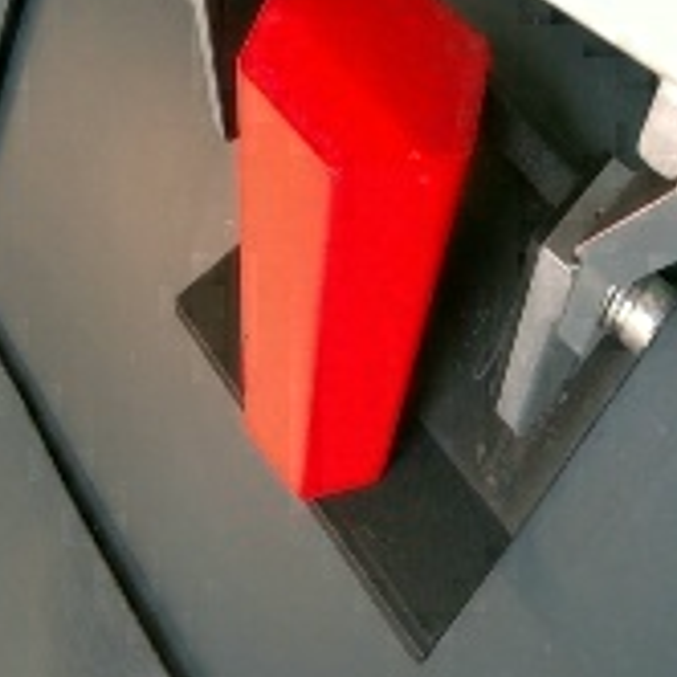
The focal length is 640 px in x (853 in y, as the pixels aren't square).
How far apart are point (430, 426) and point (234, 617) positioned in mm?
116

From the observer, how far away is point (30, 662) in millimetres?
277

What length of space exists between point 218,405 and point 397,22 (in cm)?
16.3

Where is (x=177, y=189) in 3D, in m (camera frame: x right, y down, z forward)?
(-0.067, -0.046, 0.266)

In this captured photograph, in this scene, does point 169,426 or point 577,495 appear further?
point 169,426

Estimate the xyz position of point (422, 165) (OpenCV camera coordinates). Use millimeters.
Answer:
(15, -23, 112)

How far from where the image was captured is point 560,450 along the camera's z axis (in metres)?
0.183

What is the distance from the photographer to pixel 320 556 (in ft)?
0.786

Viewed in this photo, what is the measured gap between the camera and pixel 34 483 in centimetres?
30.8

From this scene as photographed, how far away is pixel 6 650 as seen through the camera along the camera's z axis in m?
0.279

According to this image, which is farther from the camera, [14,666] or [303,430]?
[14,666]

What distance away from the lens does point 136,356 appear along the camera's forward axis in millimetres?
286

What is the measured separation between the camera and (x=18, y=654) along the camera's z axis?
279mm

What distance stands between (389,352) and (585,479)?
0.257ft

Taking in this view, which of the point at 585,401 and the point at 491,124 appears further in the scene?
the point at 585,401

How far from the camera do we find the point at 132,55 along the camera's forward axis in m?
0.274

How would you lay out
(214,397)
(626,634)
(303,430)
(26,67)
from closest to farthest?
(303,430) → (626,634) → (214,397) → (26,67)

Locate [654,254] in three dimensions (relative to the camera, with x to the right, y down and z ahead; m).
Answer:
(0.049, -0.010, 0.098)

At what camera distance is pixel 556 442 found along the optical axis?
18.4 centimetres

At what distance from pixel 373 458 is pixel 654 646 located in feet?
0.296

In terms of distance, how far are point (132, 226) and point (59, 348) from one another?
72mm

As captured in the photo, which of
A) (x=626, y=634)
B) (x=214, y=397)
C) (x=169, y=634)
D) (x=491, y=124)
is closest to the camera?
(x=491, y=124)

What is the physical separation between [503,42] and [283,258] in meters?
0.100
